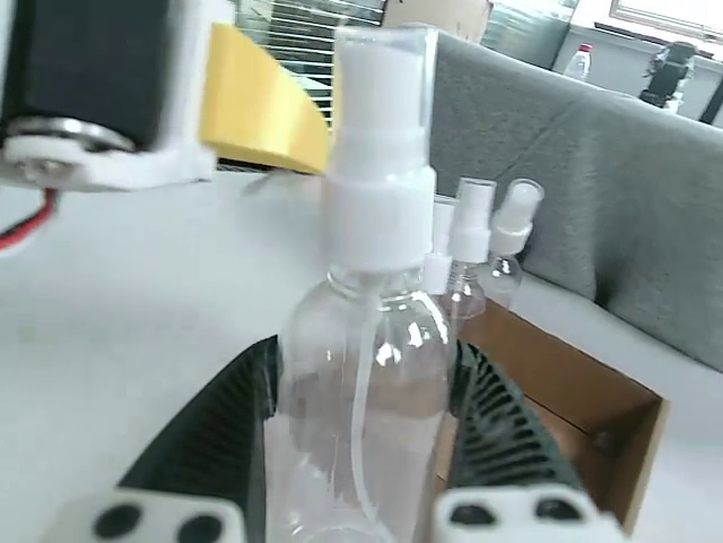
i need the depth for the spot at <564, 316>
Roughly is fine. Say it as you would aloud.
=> forty-six centimetres
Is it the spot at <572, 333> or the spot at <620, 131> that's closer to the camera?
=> the spot at <620, 131>
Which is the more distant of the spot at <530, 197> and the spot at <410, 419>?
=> the spot at <530, 197>
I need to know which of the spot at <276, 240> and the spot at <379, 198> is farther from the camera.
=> the spot at <276, 240>
